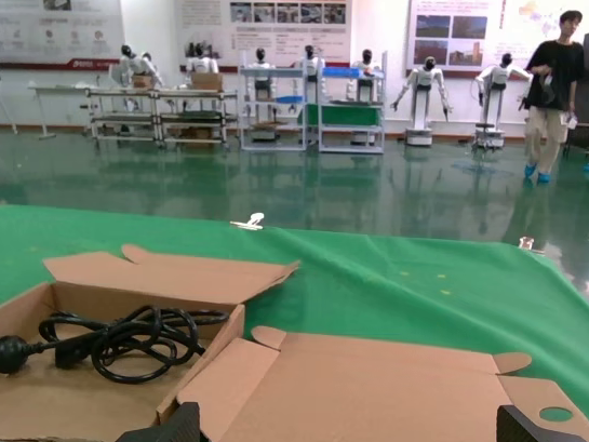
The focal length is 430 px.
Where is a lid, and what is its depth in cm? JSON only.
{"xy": [211, 280], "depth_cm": 57.7}
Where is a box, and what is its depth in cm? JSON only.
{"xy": [45, 406], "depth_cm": 38.2}
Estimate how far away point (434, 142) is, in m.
5.859
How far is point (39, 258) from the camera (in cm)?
68.3
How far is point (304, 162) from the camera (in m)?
4.616
